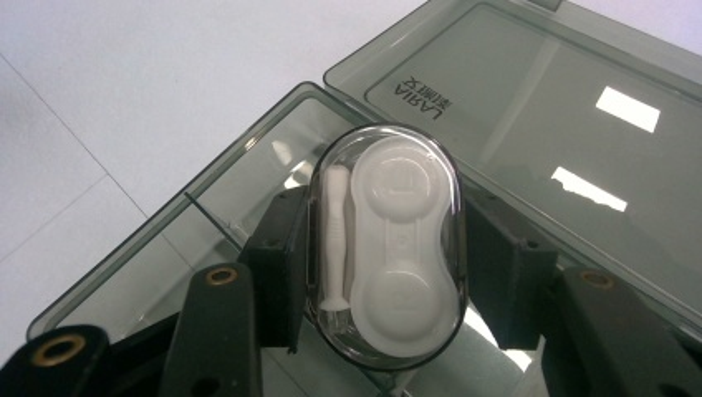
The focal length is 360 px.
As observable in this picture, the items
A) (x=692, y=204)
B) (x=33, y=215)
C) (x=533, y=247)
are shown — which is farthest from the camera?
(x=33, y=215)

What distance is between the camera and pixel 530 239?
7.0 cm

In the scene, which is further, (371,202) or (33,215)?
(33,215)

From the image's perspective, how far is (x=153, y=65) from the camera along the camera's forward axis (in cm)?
21.3

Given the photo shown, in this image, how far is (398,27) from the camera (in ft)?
0.68

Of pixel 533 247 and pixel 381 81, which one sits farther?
pixel 381 81

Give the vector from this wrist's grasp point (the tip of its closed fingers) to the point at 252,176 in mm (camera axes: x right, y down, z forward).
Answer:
(-57, -17, 64)

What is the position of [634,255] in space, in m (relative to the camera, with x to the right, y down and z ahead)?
(0.118, 0.024, 0.148)

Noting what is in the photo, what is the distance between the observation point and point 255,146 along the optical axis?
183mm

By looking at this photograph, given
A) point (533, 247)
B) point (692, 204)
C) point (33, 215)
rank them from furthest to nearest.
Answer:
point (33, 215) > point (692, 204) > point (533, 247)

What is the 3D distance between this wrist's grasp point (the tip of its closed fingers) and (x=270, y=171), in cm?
8.3

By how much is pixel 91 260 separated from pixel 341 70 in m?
0.15

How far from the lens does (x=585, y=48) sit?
0.19 metres

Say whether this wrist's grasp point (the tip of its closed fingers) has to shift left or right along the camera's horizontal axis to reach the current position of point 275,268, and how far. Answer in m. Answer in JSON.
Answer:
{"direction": "left", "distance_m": 0.023}

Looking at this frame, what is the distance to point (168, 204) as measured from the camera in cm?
17.1

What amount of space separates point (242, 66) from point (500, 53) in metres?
0.14

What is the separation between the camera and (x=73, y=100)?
0.679 ft

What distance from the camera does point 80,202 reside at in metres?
0.18

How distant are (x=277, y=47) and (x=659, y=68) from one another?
20.5cm

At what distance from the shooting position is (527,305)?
6.9 cm

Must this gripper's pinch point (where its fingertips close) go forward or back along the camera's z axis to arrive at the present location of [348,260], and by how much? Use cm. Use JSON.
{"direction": "back", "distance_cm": 3.0}

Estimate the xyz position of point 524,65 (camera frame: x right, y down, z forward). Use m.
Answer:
(0.093, -0.071, 0.191)

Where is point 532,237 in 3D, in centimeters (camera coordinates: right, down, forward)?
(3.6, 0.8, 7.0)

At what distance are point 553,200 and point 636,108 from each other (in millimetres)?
69

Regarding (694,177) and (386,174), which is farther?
(694,177)

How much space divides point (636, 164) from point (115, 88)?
0.906 feet

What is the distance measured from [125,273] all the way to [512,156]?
18.6 centimetres
